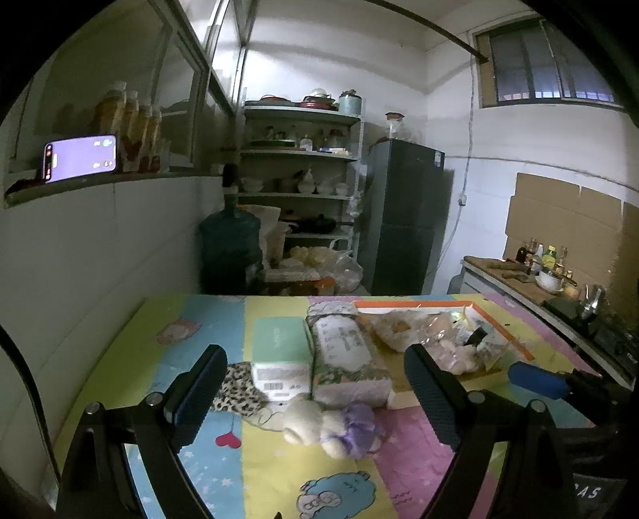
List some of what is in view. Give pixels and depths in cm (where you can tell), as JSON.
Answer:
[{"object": "phone", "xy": [79, 158]}, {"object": "water jug", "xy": [229, 248]}, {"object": "floral tissue pack", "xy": [347, 355], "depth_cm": 26.5}, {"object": "fridge", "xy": [403, 216], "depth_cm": 193.5}, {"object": "orange-rimmed box lid", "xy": [508, 335], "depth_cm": 35.7}, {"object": "mint-green box", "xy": [281, 351], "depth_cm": 25.3}]

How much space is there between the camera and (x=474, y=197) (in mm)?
1672

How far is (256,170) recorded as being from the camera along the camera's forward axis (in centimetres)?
195.5

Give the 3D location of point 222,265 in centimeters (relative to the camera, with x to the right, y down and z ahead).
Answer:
(-40.4, -5.6, 98.4)

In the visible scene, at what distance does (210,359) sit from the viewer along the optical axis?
0.310ft

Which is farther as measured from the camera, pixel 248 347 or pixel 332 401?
pixel 248 347

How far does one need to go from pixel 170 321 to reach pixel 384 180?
1.862 m

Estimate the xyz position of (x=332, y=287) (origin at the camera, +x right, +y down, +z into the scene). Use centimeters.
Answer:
(7.0, 4.0, 111.6)

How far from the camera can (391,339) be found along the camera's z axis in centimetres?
35.8

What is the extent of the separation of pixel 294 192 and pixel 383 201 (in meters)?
0.734

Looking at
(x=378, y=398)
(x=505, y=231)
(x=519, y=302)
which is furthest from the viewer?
(x=505, y=231)

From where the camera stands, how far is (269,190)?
1960mm

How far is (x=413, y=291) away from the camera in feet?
7.669

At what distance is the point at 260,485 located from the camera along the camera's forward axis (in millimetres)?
159

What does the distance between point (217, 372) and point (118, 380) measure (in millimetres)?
288

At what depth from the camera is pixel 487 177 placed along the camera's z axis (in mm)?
1494

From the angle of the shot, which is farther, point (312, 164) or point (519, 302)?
point (312, 164)

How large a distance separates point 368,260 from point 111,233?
6.675 feet
